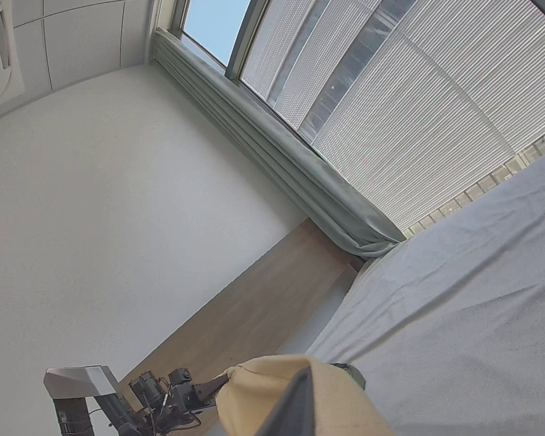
[request] For this image, determine the depth of the spot at (313, 230). Answer in metres. Digits only.
[reply] 1.53
[request] Say the depth of the spot at (497, 200). Answer in metres. Digits only.
[reply] 0.66
[request] Guess how far the spot at (352, 253) is from the lens. Answer in metres. Digits only.
[reply] 1.49
[request] The spot at (497, 200) and the spot at (352, 253): distance in metres? Digits only.
[reply] 0.94
[request] So how far away from us is the spot at (468, 401) in this picture in metres? Digits only.
[reply] 0.24
[request] I'd like to know which is nearer the camera: the spot at (517, 265) or the spot at (321, 246).
[reply] spot at (517, 265)
[request] How far back from the lens is the spot at (334, 278) in metres? Digits only.
[reply] 1.36
